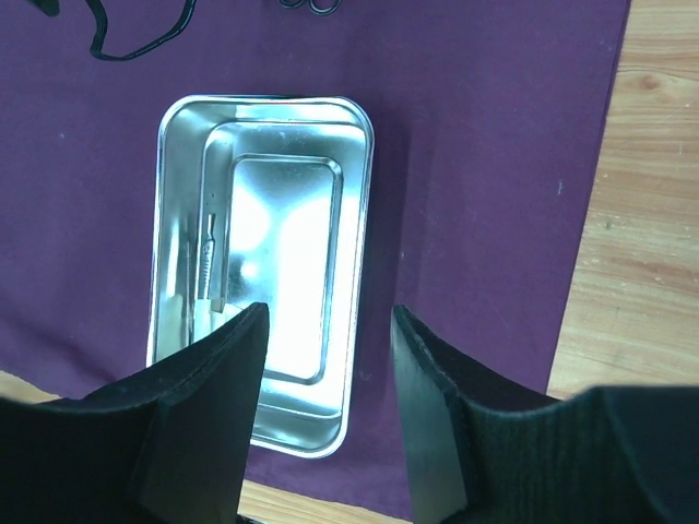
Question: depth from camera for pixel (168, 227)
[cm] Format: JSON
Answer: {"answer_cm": 31.8}

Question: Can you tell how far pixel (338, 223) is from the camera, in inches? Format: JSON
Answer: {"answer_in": 12.4}

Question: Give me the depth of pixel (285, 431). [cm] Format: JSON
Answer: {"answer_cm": 31.0}

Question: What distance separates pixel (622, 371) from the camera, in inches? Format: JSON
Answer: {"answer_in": 10.6}

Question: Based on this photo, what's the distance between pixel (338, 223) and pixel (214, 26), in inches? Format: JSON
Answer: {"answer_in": 7.3}

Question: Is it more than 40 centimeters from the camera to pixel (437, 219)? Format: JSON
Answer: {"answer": false}

